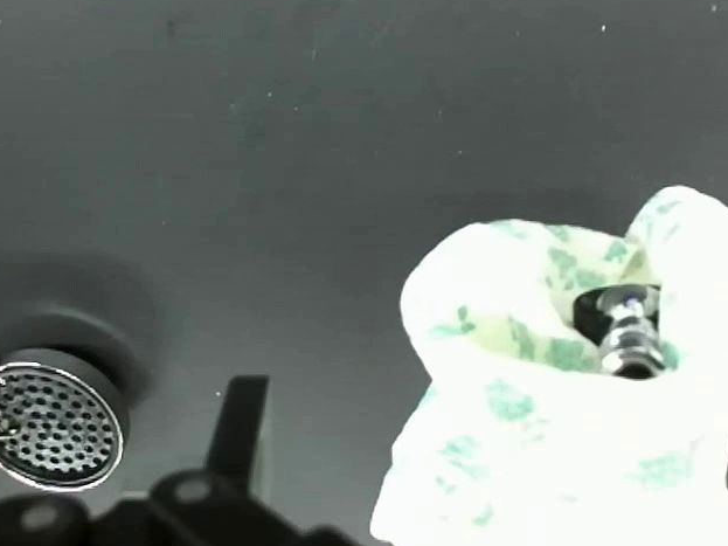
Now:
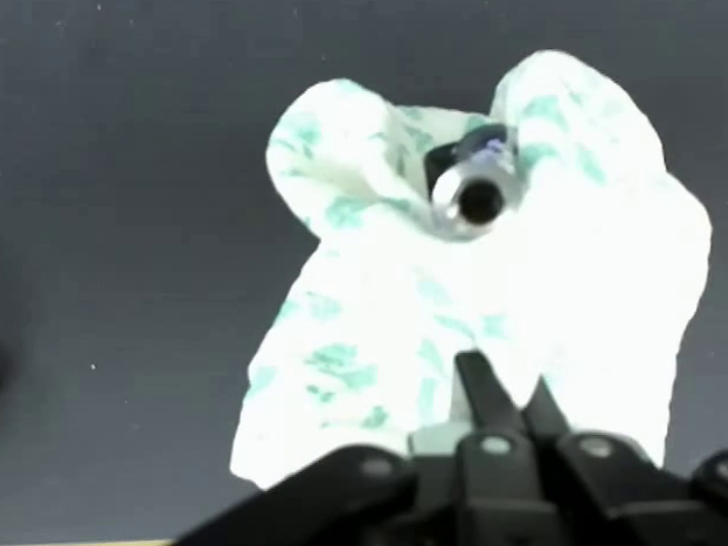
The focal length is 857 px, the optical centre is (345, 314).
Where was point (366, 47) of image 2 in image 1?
[499, 145]
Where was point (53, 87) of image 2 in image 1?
[220, 156]
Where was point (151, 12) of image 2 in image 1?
[314, 101]
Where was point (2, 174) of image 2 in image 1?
[165, 224]
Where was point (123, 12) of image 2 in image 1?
[290, 99]
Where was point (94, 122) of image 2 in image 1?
[251, 188]
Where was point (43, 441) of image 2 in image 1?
[165, 453]
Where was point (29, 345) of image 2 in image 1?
[166, 370]
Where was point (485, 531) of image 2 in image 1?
on the gripper
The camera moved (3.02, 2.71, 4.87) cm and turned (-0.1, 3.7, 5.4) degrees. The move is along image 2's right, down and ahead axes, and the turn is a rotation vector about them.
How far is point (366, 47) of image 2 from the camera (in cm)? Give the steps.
Match in image 1: (499, 145)
Lens distortion: small
Corrected for the turn = (499, 145) rotated by (0.1, -3.7, -5.4) degrees = (426, 134)
Parallax in y = 134 - 47 = 87 px
Pixels from centre = 134 - 314 = -180 px
Depth = (focal length * move down - pixels from centre * move ahead) / parallax = (857 * 2.71 - (-180) * 4.87) / 87 = (2322.47 - (-876.6)) / 87 = 3199.07 / 87 = 36.8 cm
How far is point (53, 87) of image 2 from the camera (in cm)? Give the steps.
Match in image 1: (220, 156)
Lens distortion: small
Corrected for the turn = (220, 156) rotated by (0.1, -3.7, -5.4) degrees = (148, 168)
Parallax in x = 148 - 53 = 95 px
Pixels from centre = 148 - 345 = -197 px
Depth = (focal length * move right - pixels from centre * move ahead) / parallax = (857 * 3.02 - (-197) * 4.87) / 95 = (2588.14 - (-959.39)) / 95 = 3547.53 / 95 = 37.3 cm
